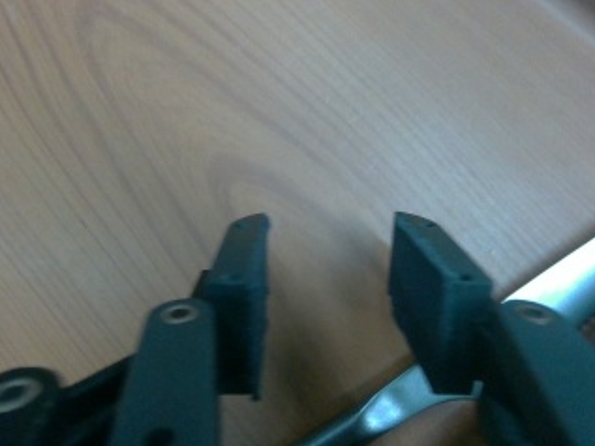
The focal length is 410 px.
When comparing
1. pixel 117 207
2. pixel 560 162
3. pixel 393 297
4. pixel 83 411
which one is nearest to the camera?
pixel 83 411

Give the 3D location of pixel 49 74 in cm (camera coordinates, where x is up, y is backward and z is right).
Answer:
(5.8, -15.6, -9.6)

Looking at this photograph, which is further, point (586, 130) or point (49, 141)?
point (49, 141)

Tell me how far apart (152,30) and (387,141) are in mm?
97

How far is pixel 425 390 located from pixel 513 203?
62mm

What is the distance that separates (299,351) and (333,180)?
56 millimetres

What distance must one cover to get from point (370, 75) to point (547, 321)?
97 mm

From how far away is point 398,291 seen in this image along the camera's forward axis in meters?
0.095

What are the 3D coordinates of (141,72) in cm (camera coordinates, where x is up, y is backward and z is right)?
(5.6, -15.0, -5.8)

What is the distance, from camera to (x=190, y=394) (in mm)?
51

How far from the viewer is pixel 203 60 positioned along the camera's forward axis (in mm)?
146

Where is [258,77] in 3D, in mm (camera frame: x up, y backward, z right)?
(51, -142, -14)

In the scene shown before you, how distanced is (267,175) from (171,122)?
0.134ft

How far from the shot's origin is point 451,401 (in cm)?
12.0

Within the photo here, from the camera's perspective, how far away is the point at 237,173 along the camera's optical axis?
139 mm

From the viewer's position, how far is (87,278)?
0.143 metres

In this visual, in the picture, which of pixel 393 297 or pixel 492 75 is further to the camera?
pixel 492 75

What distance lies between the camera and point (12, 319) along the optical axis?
0.481 ft

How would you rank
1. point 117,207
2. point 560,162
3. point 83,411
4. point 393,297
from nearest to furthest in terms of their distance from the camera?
point 83,411 < point 393,297 < point 560,162 < point 117,207

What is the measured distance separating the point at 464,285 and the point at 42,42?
17.7cm

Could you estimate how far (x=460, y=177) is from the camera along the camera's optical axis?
5.03 inches

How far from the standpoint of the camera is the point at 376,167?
132 millimetres
